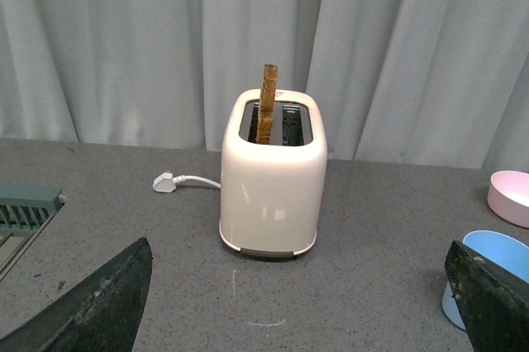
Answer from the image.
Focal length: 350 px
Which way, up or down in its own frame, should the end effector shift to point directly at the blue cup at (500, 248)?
Down.
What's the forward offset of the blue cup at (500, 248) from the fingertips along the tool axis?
23.6 centimetres.
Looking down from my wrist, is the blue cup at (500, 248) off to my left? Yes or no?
No.
